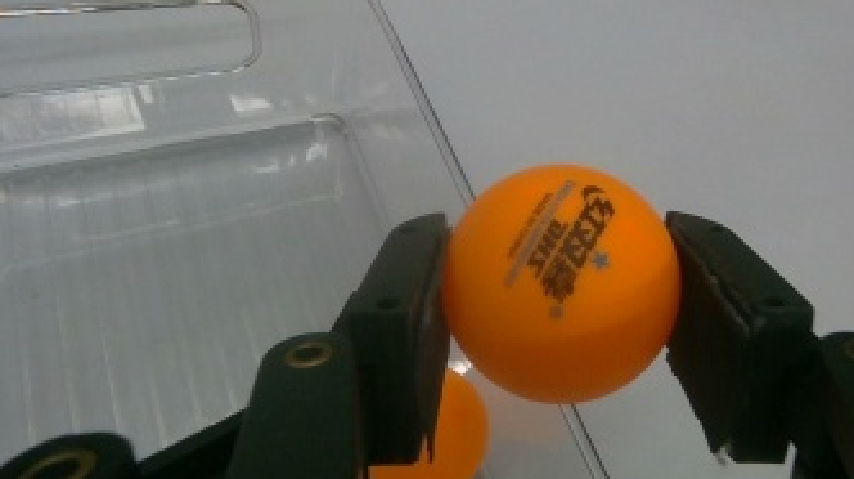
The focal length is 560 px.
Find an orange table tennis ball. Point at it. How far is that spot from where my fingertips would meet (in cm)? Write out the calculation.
Where the fingertips would meet: at (549, 261), depth ≈ 11.4 cm
Orange table tennis ball: at (559, 289), depth ≈ 7.2 cm
Forward = object depth − fingertip depth = 7.2 − 11.4 = -4.2 cm
Right of the fingertips ≈ -0.2 cm
Down from the fingertips ≈ 0.1 cm
Straight-line distance = √(forward² + right² + down²) = √((-4.2)² + (-0.2)² + 0.1²) = 4.2 cm
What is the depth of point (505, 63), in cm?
29.8
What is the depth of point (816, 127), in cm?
34.9
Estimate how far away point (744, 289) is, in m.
0.07
